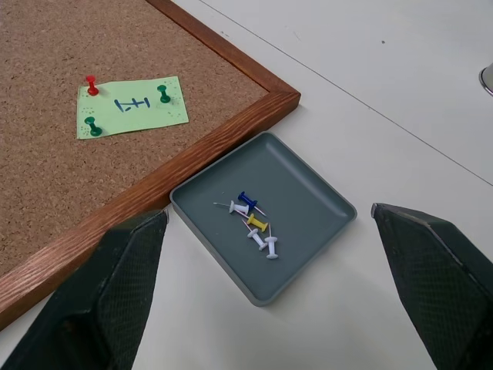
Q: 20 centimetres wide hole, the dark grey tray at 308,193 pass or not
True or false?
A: true
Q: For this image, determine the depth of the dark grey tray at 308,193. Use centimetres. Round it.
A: About 22 centimetres.
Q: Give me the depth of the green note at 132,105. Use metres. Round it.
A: Roughly 0.23 metres.
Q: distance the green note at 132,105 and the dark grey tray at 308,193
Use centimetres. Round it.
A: About 15 centimetres apart.
